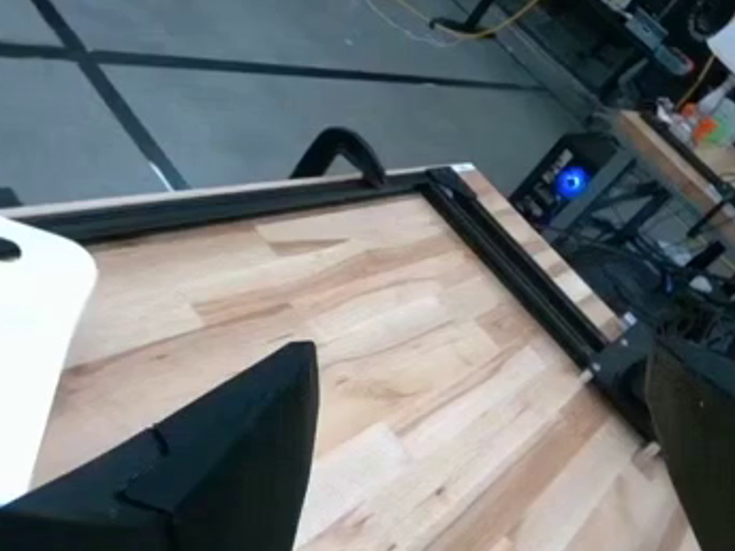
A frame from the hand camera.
Operator: what depth is point (259, 295) at
Answer in cm. Leave out the unit.
Robot: 60
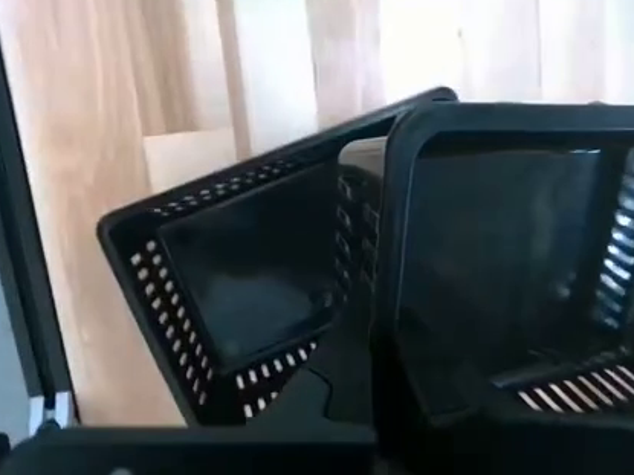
Operator: what depth is point (564, 164) at
Answer in cm. Leave out the unit.
Robot: 17
